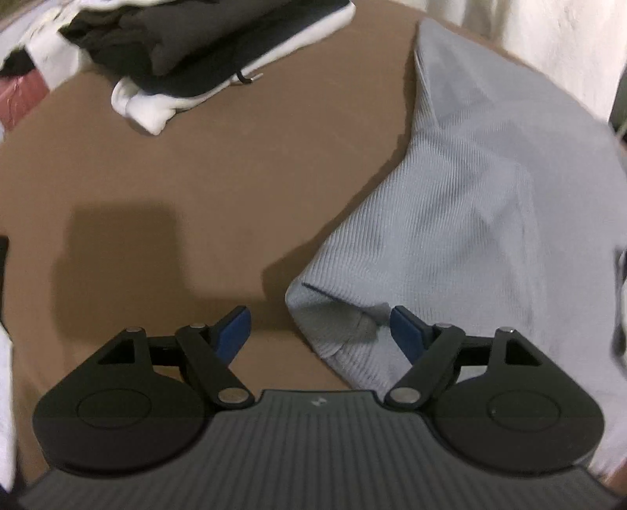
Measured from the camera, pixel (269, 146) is 20.5 cm away.
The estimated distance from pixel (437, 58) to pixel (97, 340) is 41.7 cm.
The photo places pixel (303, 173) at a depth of 19.0 cm.
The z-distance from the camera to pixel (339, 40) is 29.7 cm.
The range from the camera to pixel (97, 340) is 14.6 cm.
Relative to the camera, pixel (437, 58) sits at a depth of 26.3 cm.
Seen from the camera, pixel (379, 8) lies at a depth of 38.5 cm.
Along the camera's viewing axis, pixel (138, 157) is 21.6 cm out.
